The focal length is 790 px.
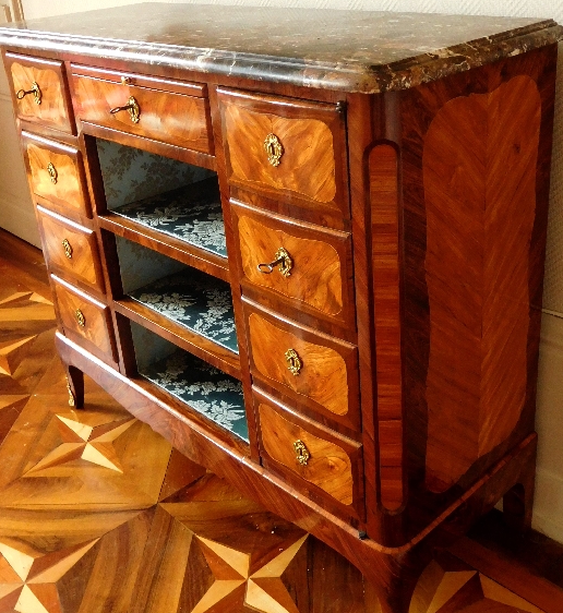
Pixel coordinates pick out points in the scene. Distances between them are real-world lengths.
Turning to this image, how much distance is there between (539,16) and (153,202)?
696mm

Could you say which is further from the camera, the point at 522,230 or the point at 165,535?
the point at 165,535

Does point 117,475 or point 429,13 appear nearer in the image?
point 429,13

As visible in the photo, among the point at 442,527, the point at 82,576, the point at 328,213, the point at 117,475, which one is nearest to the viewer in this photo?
the point at 328,213

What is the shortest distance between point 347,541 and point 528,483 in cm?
34

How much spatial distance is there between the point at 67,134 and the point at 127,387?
1.50ft

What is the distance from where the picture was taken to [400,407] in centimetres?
92

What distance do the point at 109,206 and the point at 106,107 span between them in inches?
8.5

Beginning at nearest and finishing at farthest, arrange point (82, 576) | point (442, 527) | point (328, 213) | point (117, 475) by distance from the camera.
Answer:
point (328, 213)
point (442, 527)
point (82, 576)
point (117, 475)

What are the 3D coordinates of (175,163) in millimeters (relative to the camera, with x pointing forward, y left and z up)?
(1459, 197, 265)

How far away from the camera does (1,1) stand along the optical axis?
2168mm

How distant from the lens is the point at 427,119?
2.67 ft

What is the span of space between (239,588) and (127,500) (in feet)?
1.04

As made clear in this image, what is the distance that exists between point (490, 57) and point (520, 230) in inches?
9.7

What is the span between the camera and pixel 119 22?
4.13 feet

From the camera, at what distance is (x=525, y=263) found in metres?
1.03

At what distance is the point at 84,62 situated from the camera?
3.80 feet

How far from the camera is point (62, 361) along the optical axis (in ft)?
5.39

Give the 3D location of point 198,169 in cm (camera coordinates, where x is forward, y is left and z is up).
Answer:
(150, 16, 26)

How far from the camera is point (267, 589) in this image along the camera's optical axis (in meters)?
1.20

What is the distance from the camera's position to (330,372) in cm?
97

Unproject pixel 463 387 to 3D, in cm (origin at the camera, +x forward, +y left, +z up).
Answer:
(100, -23, -10)
